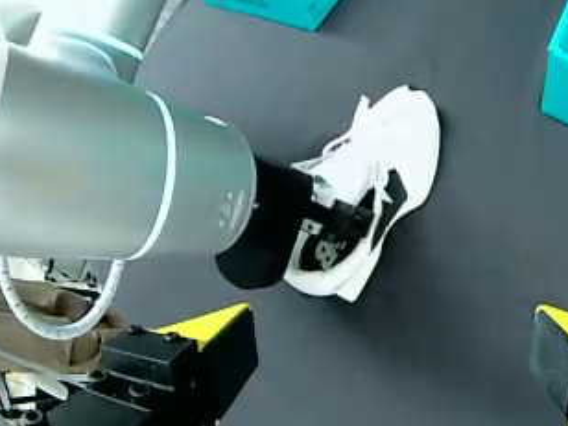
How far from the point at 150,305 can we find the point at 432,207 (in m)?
0.539

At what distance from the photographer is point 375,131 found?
441 millimetres

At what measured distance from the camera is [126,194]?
17.8cm

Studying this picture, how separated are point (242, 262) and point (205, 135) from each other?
0.463ft

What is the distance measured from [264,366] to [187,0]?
0.854 m

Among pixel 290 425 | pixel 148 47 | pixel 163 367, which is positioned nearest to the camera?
pixel 163 367

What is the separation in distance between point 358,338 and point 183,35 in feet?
2.467

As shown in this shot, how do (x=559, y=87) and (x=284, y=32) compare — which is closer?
(x=559, y=87)

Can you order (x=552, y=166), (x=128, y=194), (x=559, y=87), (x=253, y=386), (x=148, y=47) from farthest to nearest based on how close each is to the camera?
(x=148, y=47) → (x=253, y=386) → (x=552, y=166) → (x=559, y=87) → (x=128, y=194)

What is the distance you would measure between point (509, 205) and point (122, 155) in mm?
411

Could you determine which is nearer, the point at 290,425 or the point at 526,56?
the point at 526,56

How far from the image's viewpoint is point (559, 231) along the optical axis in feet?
1.191

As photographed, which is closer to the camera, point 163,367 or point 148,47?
point 163,367

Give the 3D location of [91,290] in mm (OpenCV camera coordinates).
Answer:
(-1174, 469, 2082)

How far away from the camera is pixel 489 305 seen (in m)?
0.394

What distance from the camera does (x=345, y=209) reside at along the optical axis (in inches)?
13.94

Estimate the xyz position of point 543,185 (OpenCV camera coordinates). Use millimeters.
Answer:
(302, -28, 382)

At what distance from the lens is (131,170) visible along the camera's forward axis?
17.7cm

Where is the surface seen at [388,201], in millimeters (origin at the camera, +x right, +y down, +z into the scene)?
(122, -13, 442)

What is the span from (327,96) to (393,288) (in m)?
0.302

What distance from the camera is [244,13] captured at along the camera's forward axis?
0.733 m

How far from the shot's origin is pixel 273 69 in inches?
25.45

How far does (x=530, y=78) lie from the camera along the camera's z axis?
0.409 metres
